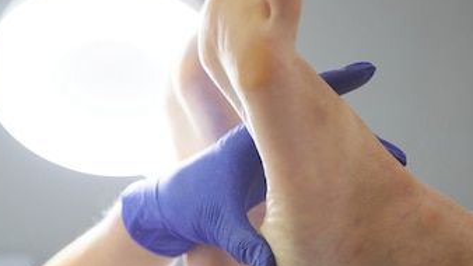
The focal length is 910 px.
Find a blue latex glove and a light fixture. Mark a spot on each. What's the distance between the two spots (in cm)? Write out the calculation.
Blue latex glove: at (216, 193), depth ~ 54.1 cm
Light fixture: at (91, 66), depth ~ 73.2 cm
Gap across the image ~ 14.6 cm
Depth gap = 73.2 - 54.1 = 19.1 cm
Distance = sqrt(gap across the image**2 + depth gap**2) = sqrt(14.6**2 + 19.1**2) = 24.0 cm
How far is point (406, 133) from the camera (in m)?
0.847
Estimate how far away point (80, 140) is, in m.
0.767
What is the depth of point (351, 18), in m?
0.777
